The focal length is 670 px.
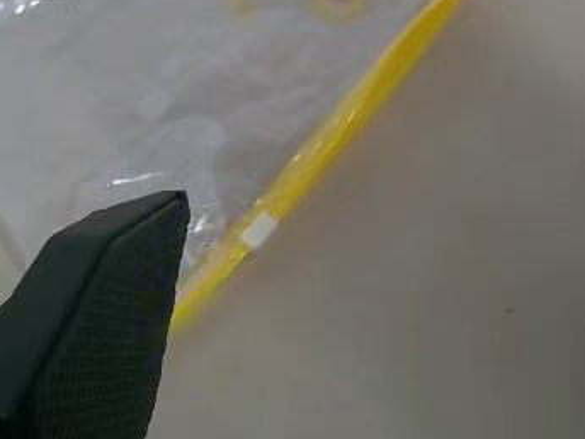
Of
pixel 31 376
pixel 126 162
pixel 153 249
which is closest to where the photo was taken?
pixel 31 376

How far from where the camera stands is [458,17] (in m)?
0.25

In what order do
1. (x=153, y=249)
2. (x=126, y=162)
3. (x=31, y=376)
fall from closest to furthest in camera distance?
(x=31, y=376)
(x=153, y=249)
(x=126, y=162)

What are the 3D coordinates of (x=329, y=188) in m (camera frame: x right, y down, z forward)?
(0.012, -0.010, 0.211)

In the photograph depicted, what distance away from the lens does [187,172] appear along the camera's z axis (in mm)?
215

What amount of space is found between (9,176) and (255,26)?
0.319ft

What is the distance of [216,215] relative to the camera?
20.7 cm

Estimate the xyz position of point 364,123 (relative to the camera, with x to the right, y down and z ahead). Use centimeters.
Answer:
(2.4, -3.2, 22.3)

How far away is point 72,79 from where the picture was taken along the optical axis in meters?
0.23

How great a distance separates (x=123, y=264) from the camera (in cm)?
7.9

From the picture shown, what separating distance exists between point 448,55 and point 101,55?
0.405ft

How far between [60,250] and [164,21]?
0.603ft

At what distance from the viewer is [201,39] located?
0.24 meters

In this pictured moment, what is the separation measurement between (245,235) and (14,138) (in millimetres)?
85

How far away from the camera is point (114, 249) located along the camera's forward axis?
77mm

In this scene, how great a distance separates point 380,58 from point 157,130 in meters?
0.08

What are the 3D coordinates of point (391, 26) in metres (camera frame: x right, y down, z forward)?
(0.037, -0.072, 0.244)

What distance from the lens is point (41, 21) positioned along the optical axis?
24.4 cm

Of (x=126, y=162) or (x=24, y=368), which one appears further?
(x=126, y=162)

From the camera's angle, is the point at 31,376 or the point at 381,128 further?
the point at 381,128

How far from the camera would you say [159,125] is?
0.735ft

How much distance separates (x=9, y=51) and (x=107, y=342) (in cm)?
19.7
